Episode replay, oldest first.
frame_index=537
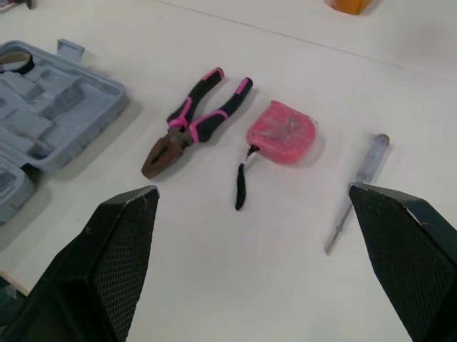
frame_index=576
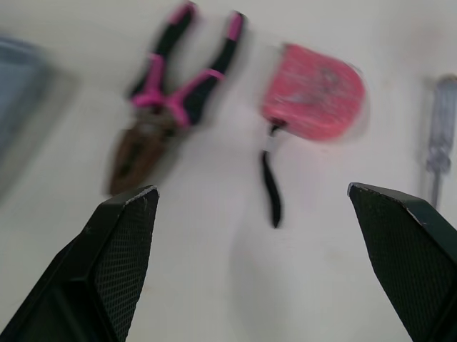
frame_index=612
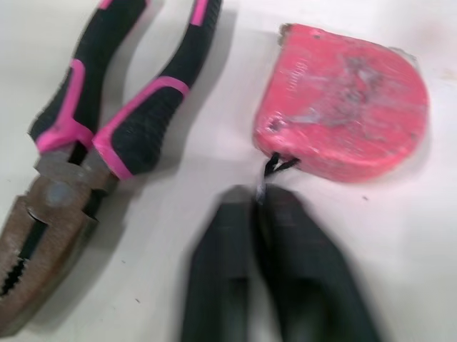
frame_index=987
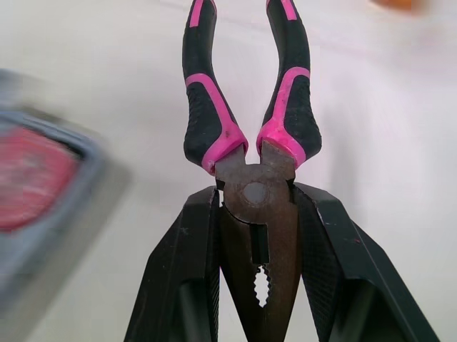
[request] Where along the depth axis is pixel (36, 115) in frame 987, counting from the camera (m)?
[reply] 0.200 m
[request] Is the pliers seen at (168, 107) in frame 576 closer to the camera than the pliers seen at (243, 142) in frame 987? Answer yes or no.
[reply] No
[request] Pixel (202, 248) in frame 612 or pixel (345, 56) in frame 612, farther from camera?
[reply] Pixel (345, 56) in frame 612
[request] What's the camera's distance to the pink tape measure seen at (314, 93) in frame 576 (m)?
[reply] 0.171 m
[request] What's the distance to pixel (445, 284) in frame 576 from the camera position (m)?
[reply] 0.059 m
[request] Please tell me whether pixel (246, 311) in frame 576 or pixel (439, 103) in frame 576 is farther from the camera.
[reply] Pixel (439, 103) in frame 576
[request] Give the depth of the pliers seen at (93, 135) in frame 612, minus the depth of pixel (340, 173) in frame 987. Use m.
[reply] -0.082 m
